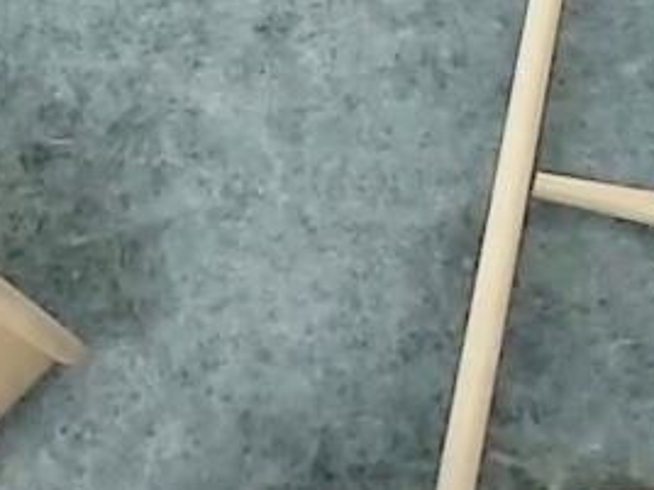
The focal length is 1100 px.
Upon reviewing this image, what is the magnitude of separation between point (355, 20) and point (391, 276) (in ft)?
0.159

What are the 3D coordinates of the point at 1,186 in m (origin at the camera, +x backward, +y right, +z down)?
(-0.192, -0.056, -0.010)

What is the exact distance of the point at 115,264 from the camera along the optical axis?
0.614ft

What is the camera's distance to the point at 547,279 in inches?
7.35

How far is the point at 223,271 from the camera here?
0.613 ft

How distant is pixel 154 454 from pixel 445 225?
0.062 metres

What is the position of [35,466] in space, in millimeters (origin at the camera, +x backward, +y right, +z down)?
(-175, -47, 36)

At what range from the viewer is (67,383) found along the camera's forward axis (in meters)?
0.180

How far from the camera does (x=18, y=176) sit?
0.192 m

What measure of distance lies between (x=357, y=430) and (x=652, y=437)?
4.8 centimetres

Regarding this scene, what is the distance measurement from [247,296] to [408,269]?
2.8 centimetres

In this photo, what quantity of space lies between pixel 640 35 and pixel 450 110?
3.7cm

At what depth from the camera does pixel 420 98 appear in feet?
0.649

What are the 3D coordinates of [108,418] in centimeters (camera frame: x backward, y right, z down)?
(-17.8, -3.6, 2.8)

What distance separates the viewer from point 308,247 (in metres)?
0.188

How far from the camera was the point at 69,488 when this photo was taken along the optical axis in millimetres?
174

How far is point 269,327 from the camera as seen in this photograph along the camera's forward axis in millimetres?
183

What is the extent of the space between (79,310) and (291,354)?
37 mm
